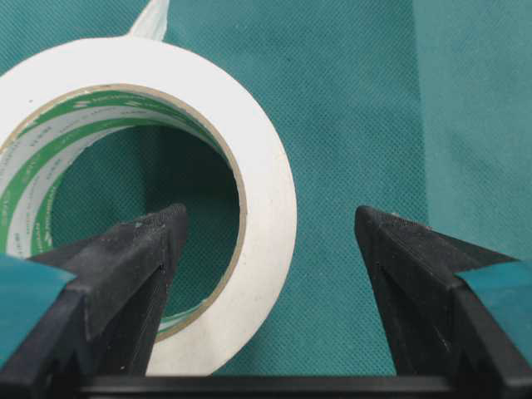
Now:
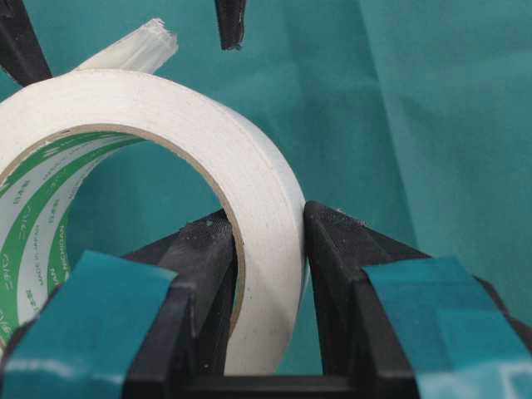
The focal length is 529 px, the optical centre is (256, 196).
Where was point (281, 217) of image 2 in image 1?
moved
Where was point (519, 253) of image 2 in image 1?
out of view
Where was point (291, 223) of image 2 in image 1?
moved
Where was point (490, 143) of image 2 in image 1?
out of view
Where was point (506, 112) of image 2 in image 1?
out of view
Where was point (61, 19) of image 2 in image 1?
out of view
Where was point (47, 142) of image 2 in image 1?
moved
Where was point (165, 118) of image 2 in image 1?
moved
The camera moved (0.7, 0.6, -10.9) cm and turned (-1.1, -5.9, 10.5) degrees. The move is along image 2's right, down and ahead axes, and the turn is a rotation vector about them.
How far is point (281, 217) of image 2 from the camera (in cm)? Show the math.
Same point in image 1: it moved, so can't triangulate
Depth by eye ≈ 13.3 cm
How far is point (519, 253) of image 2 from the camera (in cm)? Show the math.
Same point in image 1: out of view, so can't triangulate
Depth by eye ≈ 31.0 cm
